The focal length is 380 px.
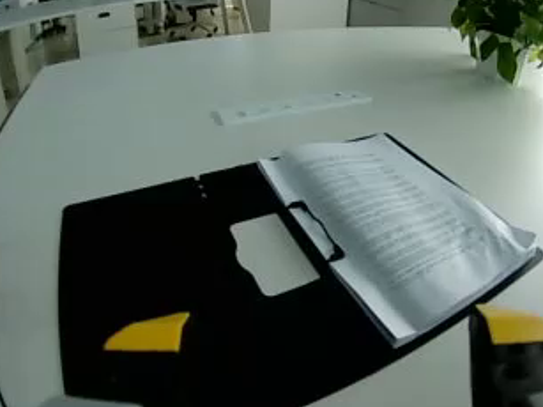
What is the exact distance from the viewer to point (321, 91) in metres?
0.72

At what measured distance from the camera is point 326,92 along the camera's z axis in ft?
2.34

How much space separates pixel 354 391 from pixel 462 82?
80.1 cm

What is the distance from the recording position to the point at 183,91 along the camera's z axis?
72.7cm

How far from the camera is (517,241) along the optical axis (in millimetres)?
344

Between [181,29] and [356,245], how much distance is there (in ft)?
14.49

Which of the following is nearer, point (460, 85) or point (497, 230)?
point (497, 230)

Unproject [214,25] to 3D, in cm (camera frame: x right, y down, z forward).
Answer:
(-72.0, -203.4, 397.7)

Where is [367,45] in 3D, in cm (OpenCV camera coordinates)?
(28.5, -48.1, 103.6)

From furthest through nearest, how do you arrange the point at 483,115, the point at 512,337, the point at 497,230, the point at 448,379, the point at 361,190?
the point at 483,115 > the point at 361,190 > the point at 497,230 > the point at 448,379 > the point at 512,337

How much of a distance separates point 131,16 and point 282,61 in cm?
170.0

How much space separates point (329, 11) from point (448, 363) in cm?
314.8

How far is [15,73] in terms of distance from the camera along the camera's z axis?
258.2 cm

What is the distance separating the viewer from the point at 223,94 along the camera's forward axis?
2.330 feet

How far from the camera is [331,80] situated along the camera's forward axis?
77.1 centimetres

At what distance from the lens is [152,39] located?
12.709ft

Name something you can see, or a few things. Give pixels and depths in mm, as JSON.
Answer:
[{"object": "potted plant", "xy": [517, 16], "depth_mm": 645}]
